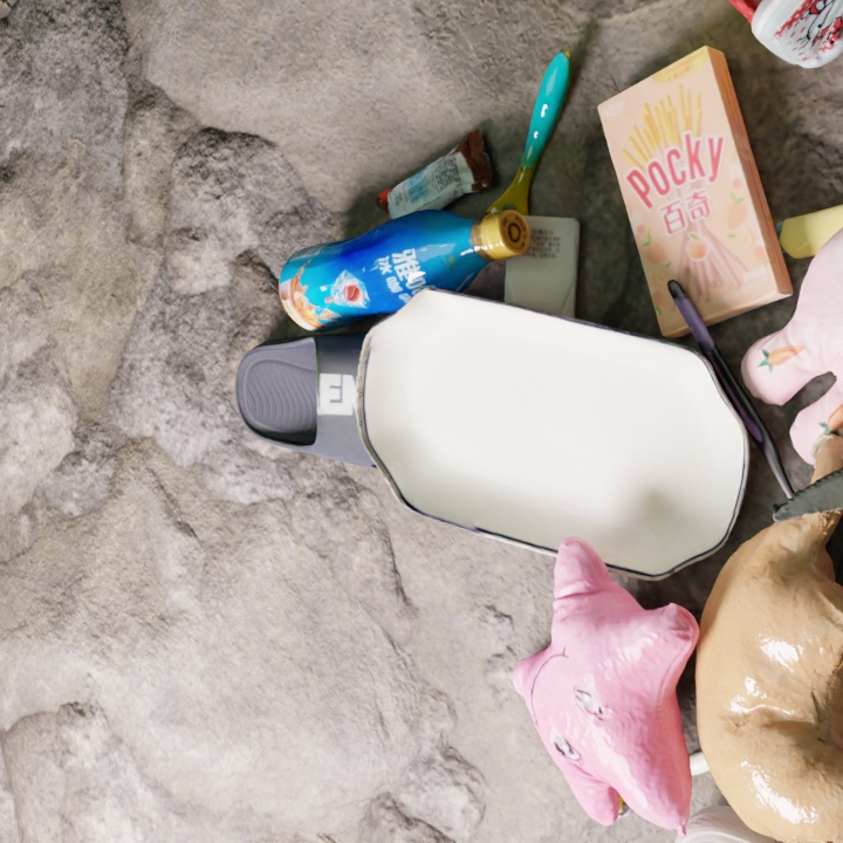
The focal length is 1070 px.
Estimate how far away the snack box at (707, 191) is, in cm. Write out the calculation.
Edge pixels: (657, 73), (729, 318)
Actual span parallel to the image plane: about 15.7 cm
Span in the image = sqrt((729 - 657)^2 + (318 - 73)^2) = 255 px
Distance from the camera = focal length * actual span / span in the image = 1070 * 15.7 / 255 = 65.9 cm
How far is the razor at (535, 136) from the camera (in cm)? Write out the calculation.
Edge pixels: (568, 51), (501, 210)
Actual span parallel to the image plane: about 11.6 cm
Span in the image = sqrt((568 - 501)^2 + (210 - 51)^2) = 173 px
Distance from the camera = focal length * actual span / span in the image = 1070 * 11.6 / 173 = 71.7 cm
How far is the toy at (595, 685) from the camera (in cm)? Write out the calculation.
Edge pixels: (600, 558), (591, 819)
Actual span parallel to the image plane: about 16.1 cm
Span in the image = sqrt((600 - 591)^2 + (819 - 558)^2) = 261 px
Distance from the camera = focal length * actual span / span in the image = 1070 * 16.1 / 261 = 66.0 cm
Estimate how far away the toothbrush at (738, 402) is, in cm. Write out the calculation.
Edge pixels: (671, 281), (795, 495)
Actual span parallel to the image plane: about 14.8 cm
Span in the image = sqrt((795 - 671)^2 + (495 - 281)^2) = 247 px
Distance from the camera = focal length * actual span / span in the image = 1070 * 14.8 / 247 = 64.1 cm
